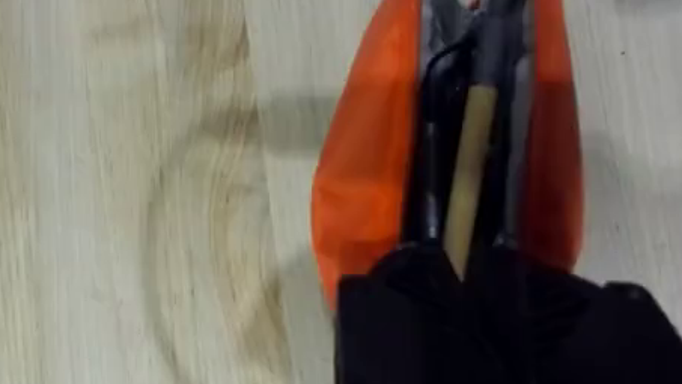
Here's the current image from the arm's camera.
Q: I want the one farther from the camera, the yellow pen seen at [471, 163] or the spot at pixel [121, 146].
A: the spot at pixel [121, 146]
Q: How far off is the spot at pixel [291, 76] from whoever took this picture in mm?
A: about 284mm
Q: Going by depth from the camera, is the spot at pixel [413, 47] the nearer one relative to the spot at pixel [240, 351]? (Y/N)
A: Y
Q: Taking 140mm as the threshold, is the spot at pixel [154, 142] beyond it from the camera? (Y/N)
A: Y
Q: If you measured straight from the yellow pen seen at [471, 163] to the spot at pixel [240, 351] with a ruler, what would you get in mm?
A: about 160mm
